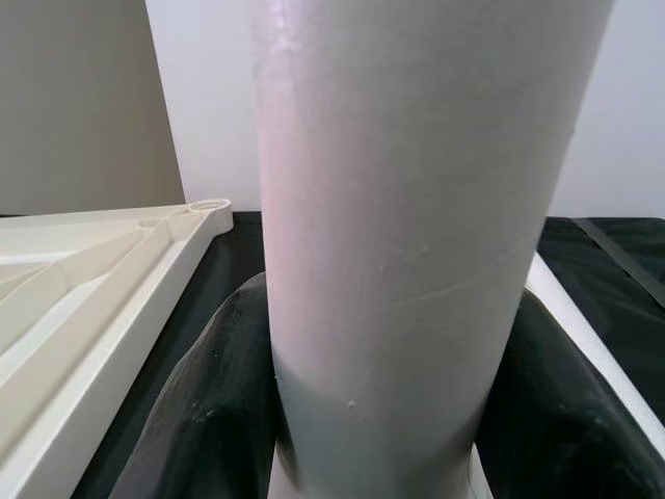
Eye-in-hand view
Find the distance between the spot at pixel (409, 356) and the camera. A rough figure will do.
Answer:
5 centimeters.
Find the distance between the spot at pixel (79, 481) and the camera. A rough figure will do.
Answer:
22 centimeters.
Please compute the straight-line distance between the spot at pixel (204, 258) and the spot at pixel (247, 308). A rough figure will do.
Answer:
47 centimeters.
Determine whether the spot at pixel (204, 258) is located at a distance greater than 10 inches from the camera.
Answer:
Yes.
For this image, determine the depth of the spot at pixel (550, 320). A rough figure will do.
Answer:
7 centimeters.
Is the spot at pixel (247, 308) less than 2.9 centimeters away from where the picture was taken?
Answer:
No.
